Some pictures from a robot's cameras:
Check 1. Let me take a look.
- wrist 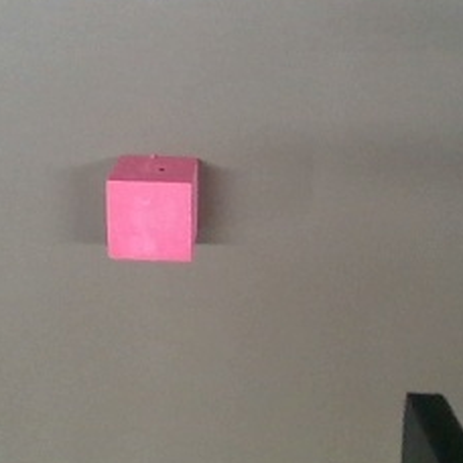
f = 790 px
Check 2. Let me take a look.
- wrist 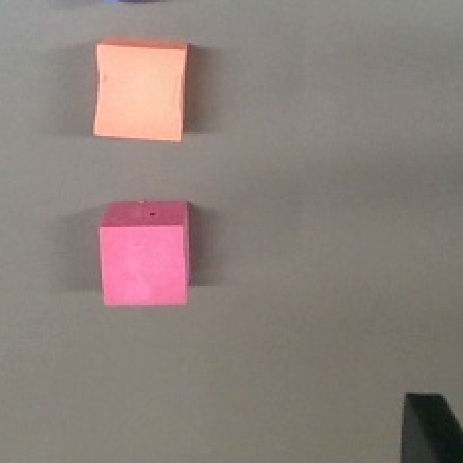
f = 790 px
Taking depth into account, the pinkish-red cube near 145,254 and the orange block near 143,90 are 5 inches apart.
